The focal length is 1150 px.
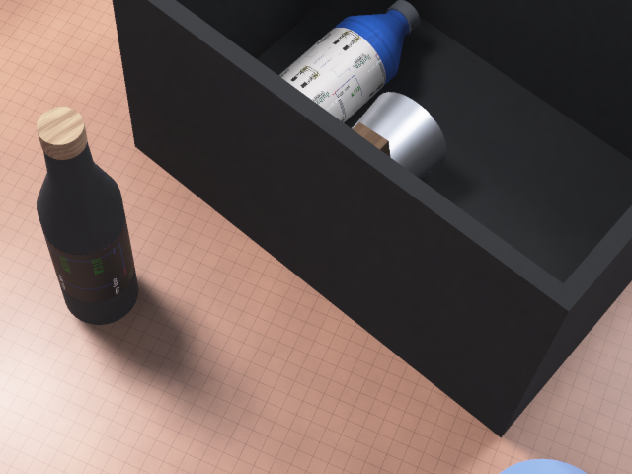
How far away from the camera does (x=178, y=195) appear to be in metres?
0.982

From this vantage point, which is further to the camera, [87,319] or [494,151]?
[494,151]

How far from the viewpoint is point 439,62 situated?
106.4 centimetres

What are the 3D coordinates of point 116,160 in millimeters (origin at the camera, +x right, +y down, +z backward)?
(-174, -67, -996)

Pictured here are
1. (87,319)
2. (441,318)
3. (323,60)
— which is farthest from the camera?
(323,60)

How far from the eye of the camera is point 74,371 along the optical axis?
2.940 ft

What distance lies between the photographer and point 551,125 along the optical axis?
103.4cm

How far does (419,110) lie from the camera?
0.940m

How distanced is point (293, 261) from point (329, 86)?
0.152 metres

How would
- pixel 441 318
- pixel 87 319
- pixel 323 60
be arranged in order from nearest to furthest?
pixel 441 318
pixel 87 319
pixel 323 60

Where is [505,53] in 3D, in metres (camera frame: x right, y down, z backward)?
(0.172, -0.166, -1.041)

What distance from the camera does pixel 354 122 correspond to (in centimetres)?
102.5

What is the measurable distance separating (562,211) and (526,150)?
0.068 m

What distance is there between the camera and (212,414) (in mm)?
884

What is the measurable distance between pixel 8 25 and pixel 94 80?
10.5cm

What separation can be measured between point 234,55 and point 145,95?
15.6 cm

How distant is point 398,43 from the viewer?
3.313 feet

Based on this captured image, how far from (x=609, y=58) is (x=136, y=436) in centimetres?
49.1

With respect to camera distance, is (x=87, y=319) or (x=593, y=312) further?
(x=87, y=319)

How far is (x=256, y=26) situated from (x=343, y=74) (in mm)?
101

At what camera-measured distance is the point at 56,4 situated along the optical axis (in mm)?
1081

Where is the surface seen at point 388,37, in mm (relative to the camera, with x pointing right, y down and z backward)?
(63, -174, -997)
